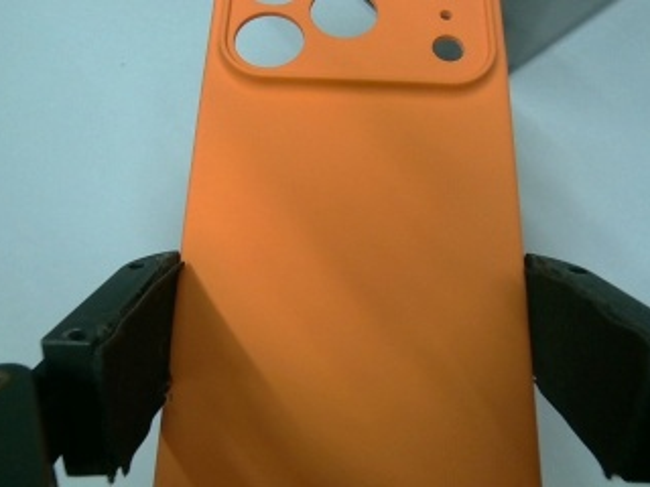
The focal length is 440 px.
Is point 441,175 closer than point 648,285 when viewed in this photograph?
Yes

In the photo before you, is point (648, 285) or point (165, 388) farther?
point (648, 285)

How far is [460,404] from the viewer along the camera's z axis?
0.253 feet

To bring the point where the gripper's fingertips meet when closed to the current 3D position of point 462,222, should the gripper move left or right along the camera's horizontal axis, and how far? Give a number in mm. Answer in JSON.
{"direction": "right", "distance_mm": 23}

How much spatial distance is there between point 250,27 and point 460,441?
181 millimetres

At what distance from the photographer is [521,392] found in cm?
7.8

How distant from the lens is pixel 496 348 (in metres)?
0.08

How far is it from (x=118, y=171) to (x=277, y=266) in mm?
116

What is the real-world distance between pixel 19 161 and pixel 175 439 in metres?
0.15

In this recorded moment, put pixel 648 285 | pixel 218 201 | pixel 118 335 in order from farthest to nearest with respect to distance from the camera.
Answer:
pixel 648 285, pixel 218 201, pixel 118 335

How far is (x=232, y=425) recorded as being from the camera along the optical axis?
0.07 meters

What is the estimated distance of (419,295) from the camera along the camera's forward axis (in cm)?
8.1

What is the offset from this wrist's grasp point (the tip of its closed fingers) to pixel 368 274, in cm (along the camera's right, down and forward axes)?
(0.5, -0.1, -3.1)

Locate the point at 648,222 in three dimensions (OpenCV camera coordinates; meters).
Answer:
(0.113, -0.007, 0.159)

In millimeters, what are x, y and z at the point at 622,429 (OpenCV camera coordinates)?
(42, 26, 63)

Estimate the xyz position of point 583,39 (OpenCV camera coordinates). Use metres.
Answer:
(0.107, -0.085, 0.187)

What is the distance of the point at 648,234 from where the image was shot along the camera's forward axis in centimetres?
15.7

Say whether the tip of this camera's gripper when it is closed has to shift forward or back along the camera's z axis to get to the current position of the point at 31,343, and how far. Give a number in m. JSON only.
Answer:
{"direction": "forward", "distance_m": 0.033}

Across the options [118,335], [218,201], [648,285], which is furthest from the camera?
[648,285]

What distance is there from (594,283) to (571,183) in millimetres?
103

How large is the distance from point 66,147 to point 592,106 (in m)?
0.21

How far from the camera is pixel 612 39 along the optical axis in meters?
0.19

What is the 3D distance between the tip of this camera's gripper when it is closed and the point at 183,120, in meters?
0.10

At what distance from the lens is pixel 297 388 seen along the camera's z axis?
7.7cm

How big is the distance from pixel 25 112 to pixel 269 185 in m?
0.15

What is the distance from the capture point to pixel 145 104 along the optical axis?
17.9cm

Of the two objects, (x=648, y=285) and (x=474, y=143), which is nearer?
(x=474, y=143)
